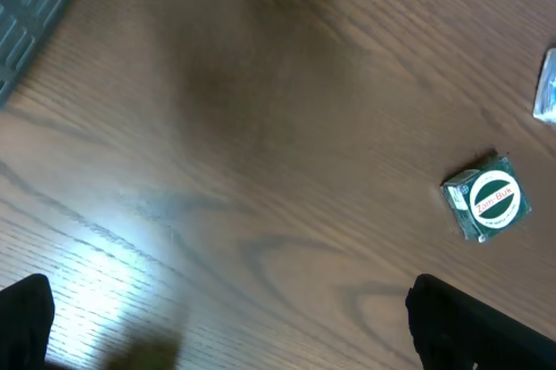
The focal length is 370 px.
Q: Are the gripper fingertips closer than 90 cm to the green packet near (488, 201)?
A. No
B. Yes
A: B
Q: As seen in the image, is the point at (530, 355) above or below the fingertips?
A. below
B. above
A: A
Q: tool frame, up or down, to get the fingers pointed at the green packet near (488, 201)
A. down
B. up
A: A
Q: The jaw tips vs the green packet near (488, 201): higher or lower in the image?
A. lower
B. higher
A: A
